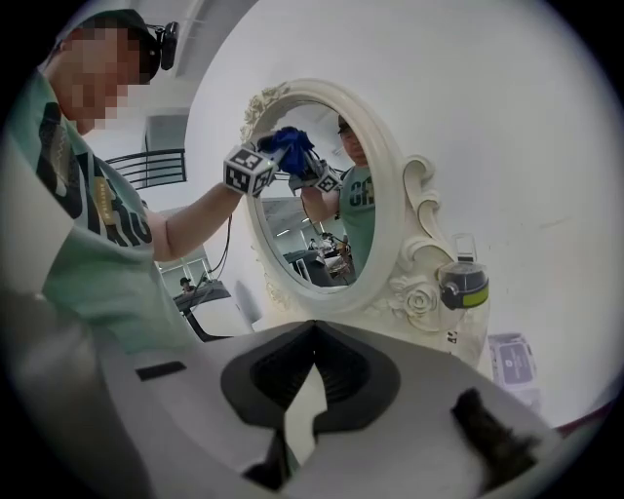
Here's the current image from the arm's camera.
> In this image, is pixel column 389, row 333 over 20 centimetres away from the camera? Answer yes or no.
yes
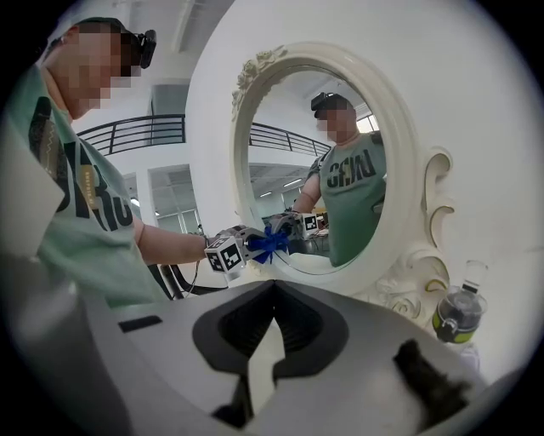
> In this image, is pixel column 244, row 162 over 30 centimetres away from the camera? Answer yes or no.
yes
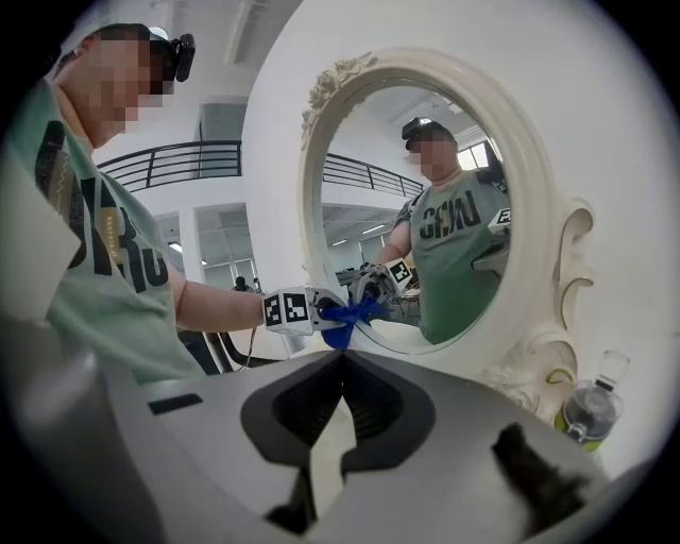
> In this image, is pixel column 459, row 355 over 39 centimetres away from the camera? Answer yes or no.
no
